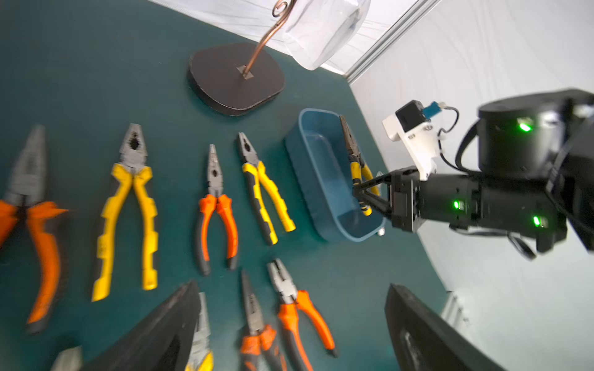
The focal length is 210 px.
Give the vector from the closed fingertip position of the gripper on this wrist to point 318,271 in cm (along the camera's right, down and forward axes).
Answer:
(4.1, 9.5, 25.4)

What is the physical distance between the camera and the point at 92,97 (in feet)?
0.809

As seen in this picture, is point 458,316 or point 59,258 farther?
point 458,316

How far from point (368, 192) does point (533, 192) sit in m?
0.166

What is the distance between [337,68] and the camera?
714mm

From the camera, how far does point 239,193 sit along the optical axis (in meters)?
0.315

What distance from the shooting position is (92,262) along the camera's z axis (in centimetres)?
19.6

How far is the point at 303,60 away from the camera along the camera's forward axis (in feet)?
0.866

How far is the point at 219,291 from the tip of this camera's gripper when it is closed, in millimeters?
195

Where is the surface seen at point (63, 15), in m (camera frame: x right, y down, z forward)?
(-0.290, -0.194, 0.261)

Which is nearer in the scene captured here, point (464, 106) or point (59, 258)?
point (59, 258)

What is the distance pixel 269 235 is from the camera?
11.99 inches

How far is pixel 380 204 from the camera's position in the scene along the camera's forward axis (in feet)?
1.001

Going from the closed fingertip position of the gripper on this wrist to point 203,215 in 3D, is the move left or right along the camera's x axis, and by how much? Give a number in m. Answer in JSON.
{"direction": "left", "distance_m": 0.111}

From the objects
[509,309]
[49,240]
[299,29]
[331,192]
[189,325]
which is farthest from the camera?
[509,309]

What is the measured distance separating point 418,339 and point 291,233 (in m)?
0.279

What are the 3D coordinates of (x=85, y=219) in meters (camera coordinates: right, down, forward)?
(-0.204, 0.037, 0.203)

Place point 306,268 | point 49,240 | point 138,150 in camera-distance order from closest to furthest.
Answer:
1. point 49,240
2. point 138,150
3. point 306,268

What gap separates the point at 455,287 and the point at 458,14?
0.709 m

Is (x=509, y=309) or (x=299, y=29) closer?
(x=299, y=29)

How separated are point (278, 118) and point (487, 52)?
542 mm

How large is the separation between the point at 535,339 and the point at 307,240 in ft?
2.106

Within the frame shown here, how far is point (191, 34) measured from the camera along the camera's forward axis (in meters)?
0.379

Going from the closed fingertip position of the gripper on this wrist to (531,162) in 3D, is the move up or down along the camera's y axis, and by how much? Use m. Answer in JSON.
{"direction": "up", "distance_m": 0.063}

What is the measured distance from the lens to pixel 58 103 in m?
0.225

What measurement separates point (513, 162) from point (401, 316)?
0.186 metres

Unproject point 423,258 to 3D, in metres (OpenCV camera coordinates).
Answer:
(0.362, 0.208, 0.581)
